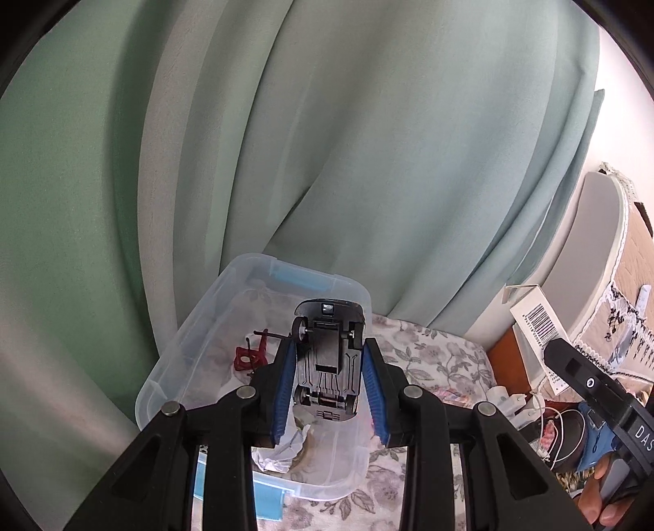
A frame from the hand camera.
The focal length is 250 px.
Camera distance of the box at column 534, row 323? roughly 114 mm
Estimate the distance from the camera to the black toy car at column 328, row 359. roughly 116 mm
Now determine: the red hair clip at column 247, row 355 or pixel column 328, row 380, which is farther from the camera? the red hair clip at column 247, row 355
how far away is pixel column 349, row 99 from the camera in this shot roughly 303 mm
How far is pixel column 164, row 163 from me, looking through this camera? roughly 182 mm
